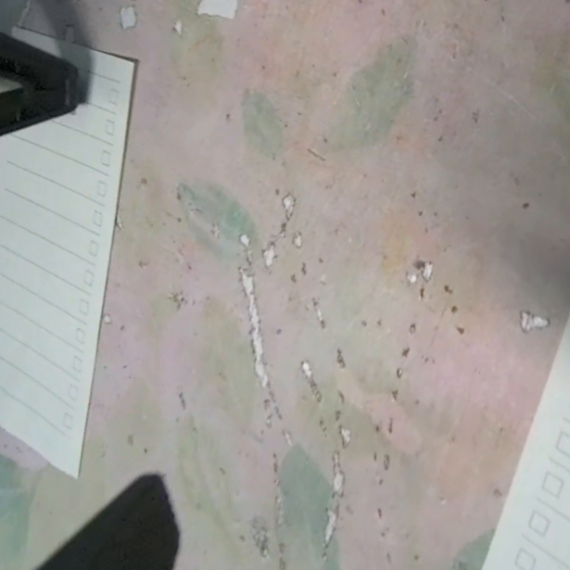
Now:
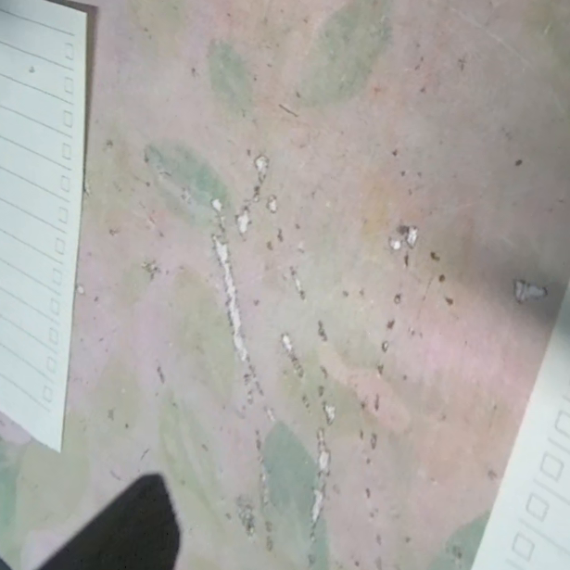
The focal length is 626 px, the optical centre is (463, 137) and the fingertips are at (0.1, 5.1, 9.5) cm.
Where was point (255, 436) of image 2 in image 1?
[272, 459]
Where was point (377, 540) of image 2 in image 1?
[387, 559]
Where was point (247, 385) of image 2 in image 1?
[266, 410]
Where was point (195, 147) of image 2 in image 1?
[226, 186]
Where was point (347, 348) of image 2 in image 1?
[363, 374]
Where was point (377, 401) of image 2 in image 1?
[391, 425]
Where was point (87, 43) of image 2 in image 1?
[130, 89]
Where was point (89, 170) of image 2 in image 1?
[122, 206]
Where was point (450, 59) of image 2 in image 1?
[466, 113]
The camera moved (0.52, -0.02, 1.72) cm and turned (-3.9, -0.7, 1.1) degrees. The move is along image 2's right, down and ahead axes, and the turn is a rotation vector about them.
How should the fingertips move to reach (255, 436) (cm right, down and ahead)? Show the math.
Match in image 1: (272, 459)
Lens distortion: small
Corrected for the turn = (272, 459) rotated by (3.9, 0.7, -1.1) degrees = (292, 409)
Parallax in x = 292 - 255 = 37 px
Pixels from centre = 292 - 463 = -171 px
Depth = (focal length * move right - pixels from centre * move ahead) / parallax = (626 * 0.52 - (-171) * 1.72) / 37 = (325.52 - (-294.12)) / 37 = 619.64 / 37 = 16.7 cm
Right of the camera ~ -5.6 cm
Down from the camera ~ 7.5 cm
From the fingertips = (right, down, depth) - fingertips = (-5.6, 7.5, 16.7) - (0.1, 5.1, 9.5) = (-5.7, 2.4, 7.2) cm
Is that point where the fingertips would close? no
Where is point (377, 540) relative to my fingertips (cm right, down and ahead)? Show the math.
Match in image 1: (387, 559)
Lens distortion: small
Corrected for the turn = (387, 559) rotated by (3.9, 0.7, -1.1) degrees = (405, 500)
Parallax in y = 500 - 540 = -40 px
Pixels from centre = 500 - 137 = 363 px
Depth = (focal length * move down - pixels from centre * move ahead) / parallax = (626 * (-0.02) - 363 * 1.72) / (-40) = (-12.52 - 624.36) / (-40) = -636.88 / (-40) = 15.9 cm
Right of the camera ~ -2.2 cm
Down from the camera ~ 9.6 cm
From the fingertips = (right, down, depth) - fingertips = (-2.2, 9.6, 15.9) - (0.1, 5.1, 9.5) = (-2.3, 4.5, 6.4) cm
Is that point where the fingertips would close? no
